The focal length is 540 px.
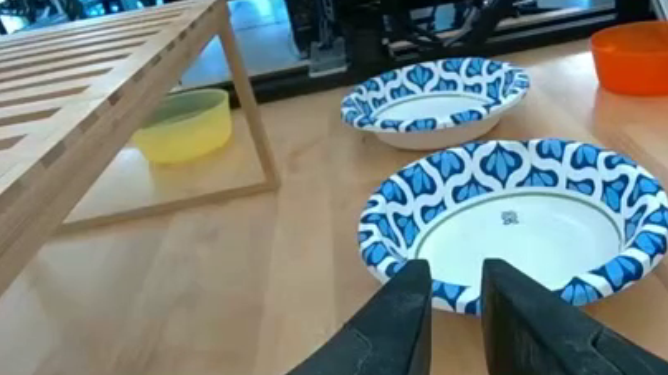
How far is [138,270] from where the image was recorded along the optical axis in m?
0.436

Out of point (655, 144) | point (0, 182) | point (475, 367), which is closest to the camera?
point (0, 182)

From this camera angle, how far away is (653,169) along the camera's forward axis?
0.379m

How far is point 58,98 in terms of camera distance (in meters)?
0.221

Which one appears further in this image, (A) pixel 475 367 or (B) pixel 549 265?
(B) pixel 549 265

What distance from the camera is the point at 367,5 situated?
67.0 cm

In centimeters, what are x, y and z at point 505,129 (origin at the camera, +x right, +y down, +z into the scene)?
(16.4, -5.5, 49.5)

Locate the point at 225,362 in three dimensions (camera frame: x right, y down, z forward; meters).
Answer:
(-0.062, 0.103, 0.324)

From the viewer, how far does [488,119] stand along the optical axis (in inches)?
17.64

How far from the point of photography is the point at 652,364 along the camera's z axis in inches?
2.35

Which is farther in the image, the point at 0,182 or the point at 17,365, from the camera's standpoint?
the point at 17,365

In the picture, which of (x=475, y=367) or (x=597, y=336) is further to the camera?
(x=475, y=367)

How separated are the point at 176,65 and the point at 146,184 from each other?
304mm

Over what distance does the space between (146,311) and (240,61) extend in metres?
0.200

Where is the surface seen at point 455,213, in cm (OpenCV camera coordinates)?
(8.7, 1.9, 37.2)

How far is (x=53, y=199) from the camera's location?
0.535 feet

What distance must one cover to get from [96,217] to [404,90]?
1.050ft

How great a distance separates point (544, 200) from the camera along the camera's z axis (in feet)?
1.182

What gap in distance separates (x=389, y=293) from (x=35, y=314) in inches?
15.85

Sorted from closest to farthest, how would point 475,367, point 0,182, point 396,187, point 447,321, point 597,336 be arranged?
point 597,336 → point 0,182 → point 475,367 → point 447,321 → point 396,187

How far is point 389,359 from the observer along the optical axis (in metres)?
0.065

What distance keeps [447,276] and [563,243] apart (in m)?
0.078

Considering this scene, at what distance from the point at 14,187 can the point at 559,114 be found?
18.30 inches
